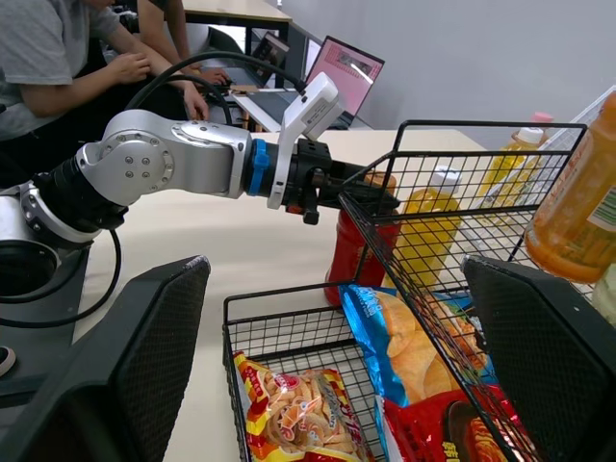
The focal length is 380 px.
1. Tell me the distance from the viewpoint to the laptop @ 346,82.
A: 58.6 cm
B: 122.7 cm
C: 84.8 cm
D: 40.5 cm
B: 122.7 cm
2. I'd like the distance from the camera to point 43,106.
A: 148.9 cm
B: 59.4 cm
C: 37.5 cm
D: 94.0 cm
D: 94.0 cm
3. How far do you reckon point 395,346 is from the laptop @ 346,82?
A: 111.1 cm
B: 15.2 cm
C: 29.4 cm
D: 57.2 cm
A: 111.1 cm
4. please estimate depth for point 104,262
A: 10.3 cm
B: 41.6 cm
C: 5.1 cm
D: 20.7 cm
B: 41.6 cm
5. Need depth of point 487,444 from the camera.
A: 22.8 cm
B: 40.2 cm
A: 22.8 cm
6. From where the camera sits, does point 166,285 lie nearer than point 379,297?
A: No
B: Yes
B: Yes
7. At what distance from the camera does point 395,346 appear?
A: 57.4 cm
B: 117.1 cm
C: 28.1 cm
C: 28.1 cm
